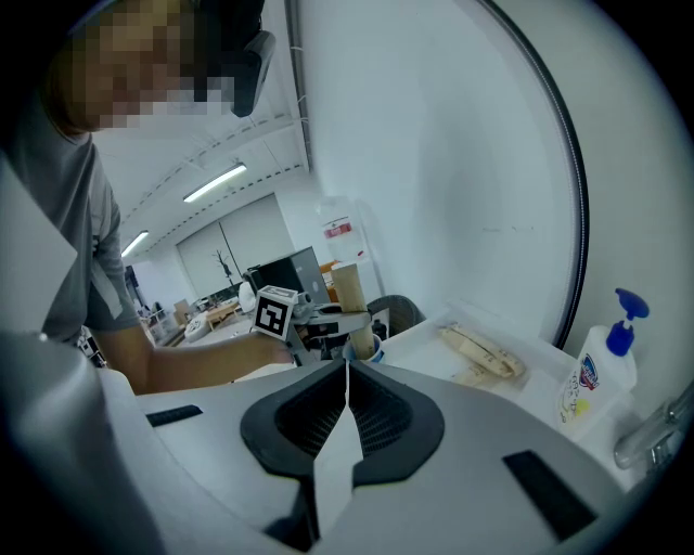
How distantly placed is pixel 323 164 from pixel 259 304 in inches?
85.22

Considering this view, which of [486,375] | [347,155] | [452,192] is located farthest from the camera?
[347,155]

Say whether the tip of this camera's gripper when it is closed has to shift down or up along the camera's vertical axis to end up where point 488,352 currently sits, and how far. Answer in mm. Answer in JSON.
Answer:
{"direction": "down", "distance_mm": 108}

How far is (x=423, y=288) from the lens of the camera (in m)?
0.626

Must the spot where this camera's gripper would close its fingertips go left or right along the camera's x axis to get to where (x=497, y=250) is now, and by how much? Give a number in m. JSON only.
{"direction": "right", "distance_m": 0.295}

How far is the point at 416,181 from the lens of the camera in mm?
422

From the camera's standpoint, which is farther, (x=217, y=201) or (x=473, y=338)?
(x=217, y=201)

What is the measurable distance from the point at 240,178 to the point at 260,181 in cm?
59.8

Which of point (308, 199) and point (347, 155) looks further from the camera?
point (308, 199)

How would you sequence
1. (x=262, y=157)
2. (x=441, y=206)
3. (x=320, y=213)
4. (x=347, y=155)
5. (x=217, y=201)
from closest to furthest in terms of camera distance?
(x=441, y=206)
(x=347, y=155)
(x=320, y=213)
(x=262, y=157)
(x=217, y=201)

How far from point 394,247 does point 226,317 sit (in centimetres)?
440.2

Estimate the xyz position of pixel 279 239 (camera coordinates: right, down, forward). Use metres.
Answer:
(-1.666, -0.914, 3.703)

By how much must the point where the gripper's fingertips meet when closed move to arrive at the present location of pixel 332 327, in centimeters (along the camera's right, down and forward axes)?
(-2.1, 3.2, 16.2)

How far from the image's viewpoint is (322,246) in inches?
148.68

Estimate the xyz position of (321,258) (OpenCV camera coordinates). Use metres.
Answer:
(-0.651, -0.444, 3.852)

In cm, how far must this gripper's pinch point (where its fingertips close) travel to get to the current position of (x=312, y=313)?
19.5

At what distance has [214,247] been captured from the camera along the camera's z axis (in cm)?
344.5

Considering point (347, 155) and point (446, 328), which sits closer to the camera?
point (446, 328)

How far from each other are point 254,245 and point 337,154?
3386 millimetres

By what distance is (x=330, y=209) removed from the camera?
3.530ft

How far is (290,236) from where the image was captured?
3.717 m

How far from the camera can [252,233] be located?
11.704ft

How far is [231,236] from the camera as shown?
3493 mm

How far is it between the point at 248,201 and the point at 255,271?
3.581m

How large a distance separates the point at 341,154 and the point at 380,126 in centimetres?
70.1

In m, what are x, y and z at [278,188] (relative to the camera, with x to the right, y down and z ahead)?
(-1.634, -2.063, 3.355)

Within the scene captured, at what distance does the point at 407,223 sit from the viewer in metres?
0.579
